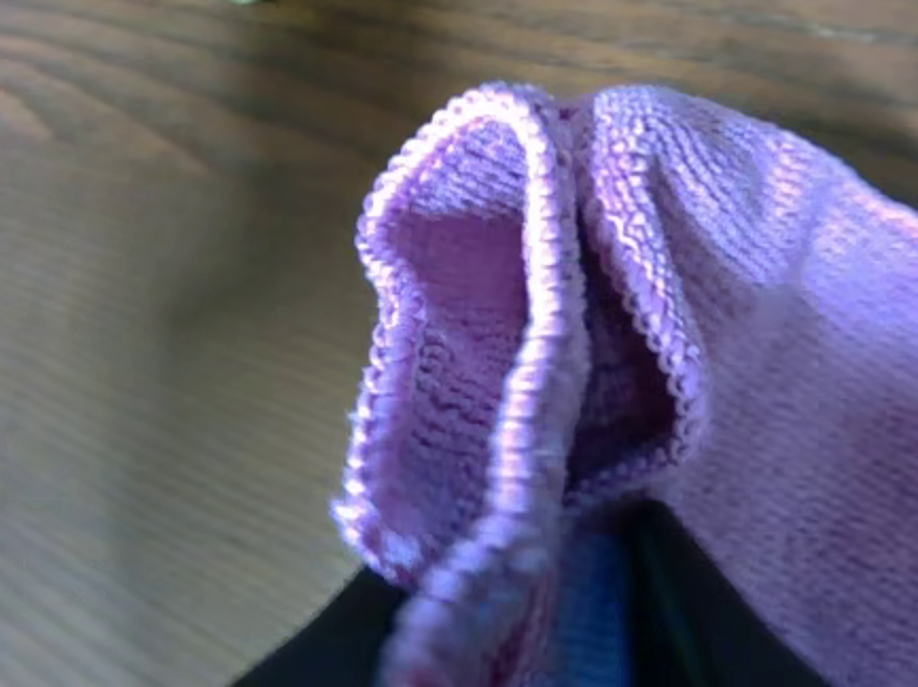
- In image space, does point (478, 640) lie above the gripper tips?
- No
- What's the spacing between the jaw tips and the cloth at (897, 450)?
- About 2.9 inches
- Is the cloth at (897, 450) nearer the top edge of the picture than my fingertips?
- Yes
